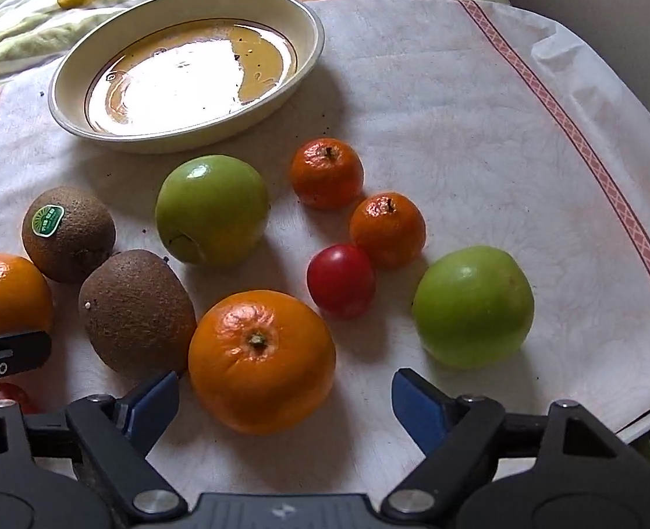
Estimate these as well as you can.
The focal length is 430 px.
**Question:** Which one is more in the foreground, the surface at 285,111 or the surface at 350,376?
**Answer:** the surface at 350,376

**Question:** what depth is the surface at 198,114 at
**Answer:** approximately 26.6 cm

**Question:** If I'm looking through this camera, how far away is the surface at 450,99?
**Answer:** approximately 28.6 cm

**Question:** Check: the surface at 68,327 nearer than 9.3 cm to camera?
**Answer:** no

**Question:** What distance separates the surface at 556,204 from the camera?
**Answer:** approximately 24.4 cm

